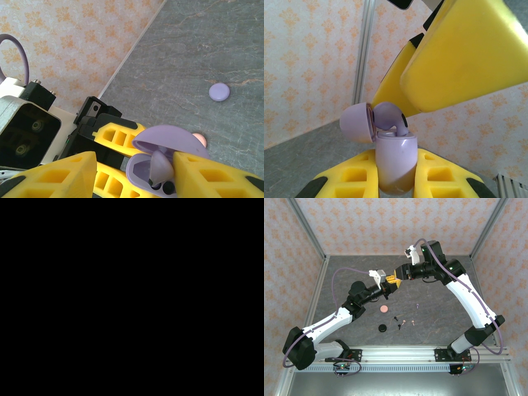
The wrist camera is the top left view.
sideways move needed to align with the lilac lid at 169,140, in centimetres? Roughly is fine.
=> 2 right
